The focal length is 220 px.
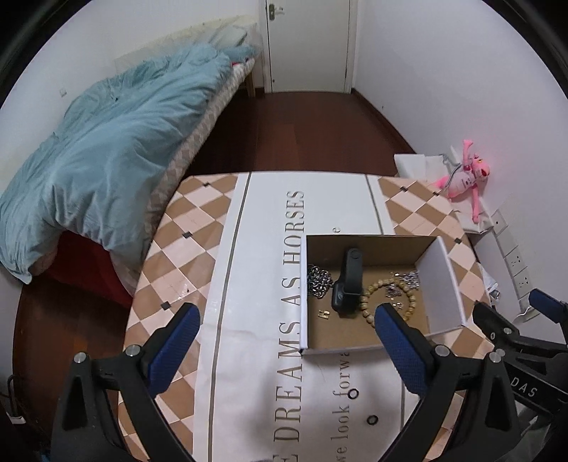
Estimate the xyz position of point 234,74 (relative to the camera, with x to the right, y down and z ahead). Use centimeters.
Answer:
(-30.7, -100.3, 99.7)

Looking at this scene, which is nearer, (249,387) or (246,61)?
(249,387)

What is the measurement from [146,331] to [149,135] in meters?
0.37

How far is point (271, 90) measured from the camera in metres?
1.92

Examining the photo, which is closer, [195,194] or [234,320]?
[234,320]

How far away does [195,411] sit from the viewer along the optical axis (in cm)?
18.3

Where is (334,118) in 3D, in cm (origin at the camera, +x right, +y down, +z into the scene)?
(39.3, -99.2, 151.8)

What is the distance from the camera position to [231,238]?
12.64 inches

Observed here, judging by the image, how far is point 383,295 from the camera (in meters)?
0.26

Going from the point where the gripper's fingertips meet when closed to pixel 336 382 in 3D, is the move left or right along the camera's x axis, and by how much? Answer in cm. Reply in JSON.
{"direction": "right", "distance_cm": 5.7}

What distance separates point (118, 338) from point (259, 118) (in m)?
1.71

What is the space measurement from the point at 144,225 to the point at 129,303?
23.8cm

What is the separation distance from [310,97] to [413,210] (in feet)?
6.67

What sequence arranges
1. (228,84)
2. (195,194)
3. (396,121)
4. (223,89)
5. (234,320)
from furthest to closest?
1. (396,121)
2. (228,84)
3. (223,89)
4. (195,194)
5. (234,320)

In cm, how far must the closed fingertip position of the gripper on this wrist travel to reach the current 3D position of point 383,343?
6.4

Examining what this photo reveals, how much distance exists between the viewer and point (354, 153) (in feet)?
4.01

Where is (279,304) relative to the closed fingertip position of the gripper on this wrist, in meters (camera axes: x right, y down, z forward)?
(-0.008, 0.043, 0.133)

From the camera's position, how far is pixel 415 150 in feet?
3.61

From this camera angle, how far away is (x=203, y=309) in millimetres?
259

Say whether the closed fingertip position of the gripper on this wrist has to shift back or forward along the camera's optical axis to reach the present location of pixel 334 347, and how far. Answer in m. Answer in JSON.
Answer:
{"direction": "forward", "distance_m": 0.099}

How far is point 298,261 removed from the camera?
29.8 cm

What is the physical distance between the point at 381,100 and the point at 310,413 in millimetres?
1954

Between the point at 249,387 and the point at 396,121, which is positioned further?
the point at 396,121

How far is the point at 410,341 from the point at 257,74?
2449 mm

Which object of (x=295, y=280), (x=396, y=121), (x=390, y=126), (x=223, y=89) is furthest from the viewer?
(x=390, y=126)

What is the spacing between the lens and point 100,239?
0.874ft

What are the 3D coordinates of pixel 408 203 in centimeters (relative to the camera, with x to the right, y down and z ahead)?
(22.9, -7.1, 35.6)
